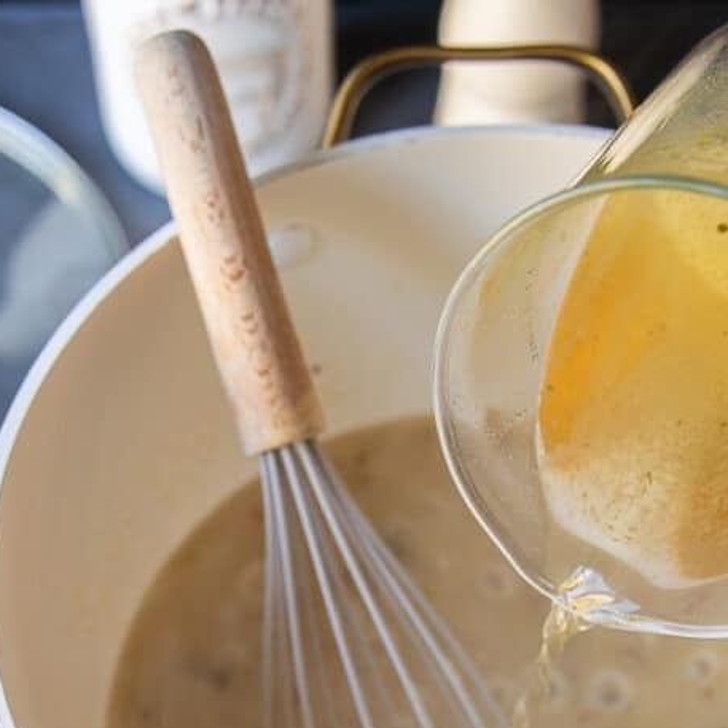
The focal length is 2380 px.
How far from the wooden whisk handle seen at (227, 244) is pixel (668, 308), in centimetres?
12.9 cm or so.

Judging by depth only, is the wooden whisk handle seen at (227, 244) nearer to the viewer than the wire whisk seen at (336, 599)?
Yes.

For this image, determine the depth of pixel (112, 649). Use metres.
0.750 m, roughly.

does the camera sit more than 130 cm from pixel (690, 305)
No.

